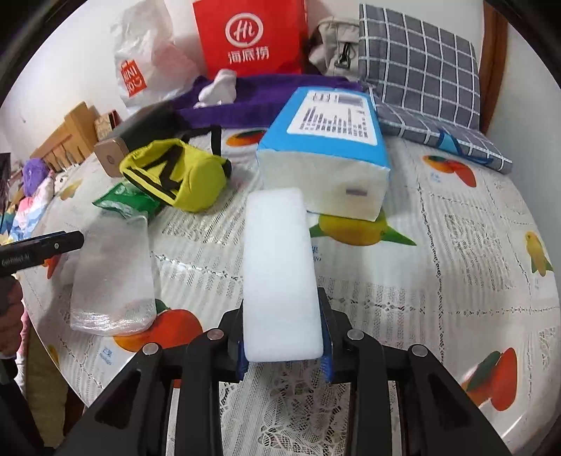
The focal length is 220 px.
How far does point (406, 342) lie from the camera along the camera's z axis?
0.340ft

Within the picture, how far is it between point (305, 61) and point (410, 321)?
1.619 feet

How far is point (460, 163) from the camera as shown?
208mm

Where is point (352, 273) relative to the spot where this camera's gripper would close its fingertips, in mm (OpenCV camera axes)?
(42, -14, 5)

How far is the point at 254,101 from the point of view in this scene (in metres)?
0.343

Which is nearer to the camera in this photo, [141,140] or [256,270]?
[256,270]

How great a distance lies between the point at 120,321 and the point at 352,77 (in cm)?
50.2

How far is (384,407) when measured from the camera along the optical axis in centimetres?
4.0

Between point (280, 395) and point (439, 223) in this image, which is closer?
point (280, 395)

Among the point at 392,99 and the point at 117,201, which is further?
the point at 392,99

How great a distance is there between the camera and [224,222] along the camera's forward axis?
16.8 centimetres

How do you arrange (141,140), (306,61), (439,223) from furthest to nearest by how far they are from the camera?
(306,61) > (141,140) > (439,223)

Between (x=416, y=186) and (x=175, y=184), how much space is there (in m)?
0.224

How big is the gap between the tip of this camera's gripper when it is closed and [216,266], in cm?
5.4

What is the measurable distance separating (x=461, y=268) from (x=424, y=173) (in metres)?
0.116

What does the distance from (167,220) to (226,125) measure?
176 millimetres

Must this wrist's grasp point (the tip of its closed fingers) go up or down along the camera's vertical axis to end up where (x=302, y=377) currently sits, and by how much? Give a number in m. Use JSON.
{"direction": "down", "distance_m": 0.040}

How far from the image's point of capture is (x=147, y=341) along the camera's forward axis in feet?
0.366

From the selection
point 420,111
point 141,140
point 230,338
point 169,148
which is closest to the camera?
point 230,338

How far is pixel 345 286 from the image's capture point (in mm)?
130

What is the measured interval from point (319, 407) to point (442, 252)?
0.463 feet

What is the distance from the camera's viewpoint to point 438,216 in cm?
16.0

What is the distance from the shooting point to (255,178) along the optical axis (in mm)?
202

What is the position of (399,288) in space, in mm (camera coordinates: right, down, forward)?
(75, 33, 125)

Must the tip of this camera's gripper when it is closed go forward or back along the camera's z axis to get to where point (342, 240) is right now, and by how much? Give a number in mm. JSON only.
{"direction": "forward", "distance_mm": 21}

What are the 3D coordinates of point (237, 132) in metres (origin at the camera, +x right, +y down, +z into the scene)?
(-0.066, -0.146, 0.265)

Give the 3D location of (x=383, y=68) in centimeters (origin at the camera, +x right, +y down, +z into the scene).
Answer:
(16.7, -29.2, 25.5)
